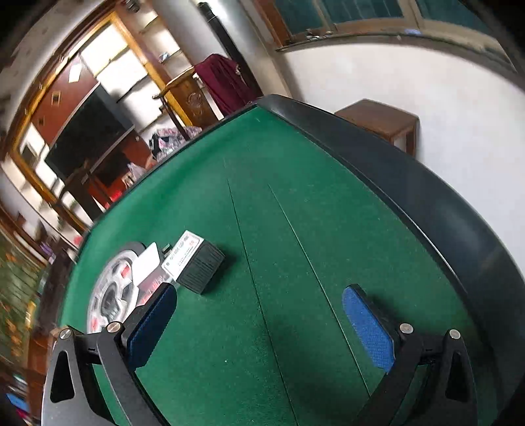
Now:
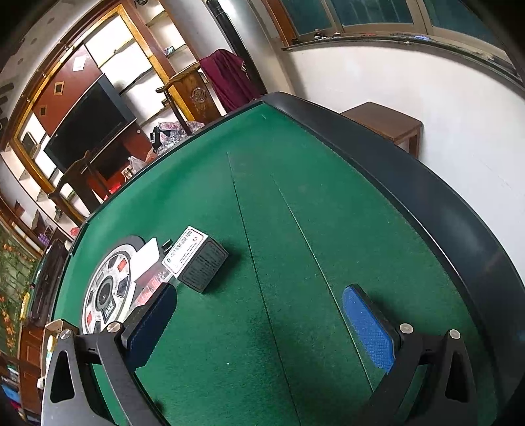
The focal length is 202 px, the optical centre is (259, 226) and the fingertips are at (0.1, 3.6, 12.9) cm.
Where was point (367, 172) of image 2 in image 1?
[359, 174]
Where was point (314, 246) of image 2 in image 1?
[306, 246]
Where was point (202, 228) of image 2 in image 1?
[199, 232]
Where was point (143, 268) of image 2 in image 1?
[144, 273]
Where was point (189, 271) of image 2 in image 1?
[187, 273]
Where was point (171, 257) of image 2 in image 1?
[170, 260]
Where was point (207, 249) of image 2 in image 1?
[204, 252]
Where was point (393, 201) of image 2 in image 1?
[385, 199]
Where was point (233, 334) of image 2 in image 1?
[230, 333]
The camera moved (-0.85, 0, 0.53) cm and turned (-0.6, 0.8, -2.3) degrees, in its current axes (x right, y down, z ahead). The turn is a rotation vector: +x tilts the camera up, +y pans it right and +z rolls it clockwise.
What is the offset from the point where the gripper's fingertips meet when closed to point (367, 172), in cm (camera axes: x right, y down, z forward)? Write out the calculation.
Match in image 1: (359, 174)
Lens distortion: too large to triangulate
Depth by eye: about 17.7 cm
Right of the camera: about 10.9 cm
Down from the camera: about -5.4 cm
From the fingertips = (right, down, depth) - fingertips = (10.9, -5.4, 17.7) - (0.1, 3.6, 12.9) = (10.8, -9.0, 4.8) cm
If I closed now, would that point be between the fingertips? no
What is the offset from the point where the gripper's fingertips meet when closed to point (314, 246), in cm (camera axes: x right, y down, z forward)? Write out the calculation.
Match in image 1: (306, 246)
Lens distortion: small
With the camera's turn undone = (306, 246) rotated by (0.6, -0.8, 2.3) degrees = (302, 246)
Shift in x = 302 - 314 = -12 px
Pixels from centre = 302 - 259 = 43 px
Depth = (focal length * move right - pixels from centre * move ahead) / shift = (202 * (-0.85) - 43 * 0.53) / (-12) = (-171.7 - 22.79) / (-12) = -194.49 / (-12) = 16.2 cm
Right of the camera: about 4.6 cm
Down from the camera: about 1.7 cm
From the fingertips = (right, down, depth) - fingertips = (4.6, 1.7, 16.2) - (0.1, 3.6, 12.9) = (4.5, -1.9, 3.3) cm
If I closed now, would that point be between the fingertips? no
